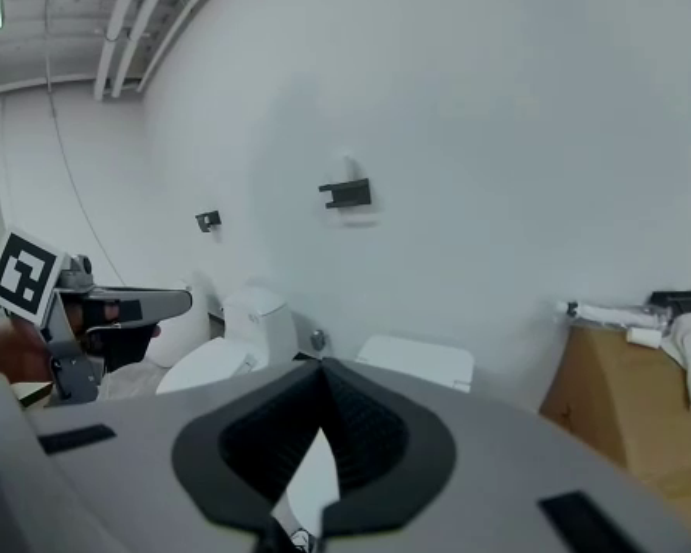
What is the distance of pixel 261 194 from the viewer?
3.679 ft

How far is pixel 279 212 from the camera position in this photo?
1.110 meters

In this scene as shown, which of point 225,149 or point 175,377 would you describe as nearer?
point 175,377

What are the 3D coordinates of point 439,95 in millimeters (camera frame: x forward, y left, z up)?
(572, -302, 542)

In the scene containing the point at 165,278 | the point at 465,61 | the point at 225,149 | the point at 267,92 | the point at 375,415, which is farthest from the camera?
the point at 165,278

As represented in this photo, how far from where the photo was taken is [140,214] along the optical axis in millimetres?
1805

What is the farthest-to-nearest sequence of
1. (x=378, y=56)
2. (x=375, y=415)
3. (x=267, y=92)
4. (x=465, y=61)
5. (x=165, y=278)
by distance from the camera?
(x=165, y=278), (x=267, y=92), (x=378, y=56), (x=465, y=61), (x=375, y=415)

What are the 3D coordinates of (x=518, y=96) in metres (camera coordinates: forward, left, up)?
(0.468, -0.504, 0.481)

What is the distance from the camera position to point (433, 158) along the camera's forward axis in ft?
2.220

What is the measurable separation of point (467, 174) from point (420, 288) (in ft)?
1.470

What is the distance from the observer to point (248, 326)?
1.120 meters

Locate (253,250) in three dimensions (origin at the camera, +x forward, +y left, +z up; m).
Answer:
(1.351, 0.562, 0.154)

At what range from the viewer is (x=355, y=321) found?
3.767 feet

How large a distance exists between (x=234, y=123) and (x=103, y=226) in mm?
1832

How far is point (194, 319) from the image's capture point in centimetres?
165.8

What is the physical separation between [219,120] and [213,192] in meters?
0.485

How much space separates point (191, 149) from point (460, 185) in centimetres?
171.0

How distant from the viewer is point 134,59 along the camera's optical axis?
1157 mm

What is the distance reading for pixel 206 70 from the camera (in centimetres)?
94.2

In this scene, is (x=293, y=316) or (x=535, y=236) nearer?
(x=535, y=236)

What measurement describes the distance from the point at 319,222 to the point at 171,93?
66.69 inches

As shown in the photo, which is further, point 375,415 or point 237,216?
point 237,216

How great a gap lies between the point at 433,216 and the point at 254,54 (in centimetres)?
111.0
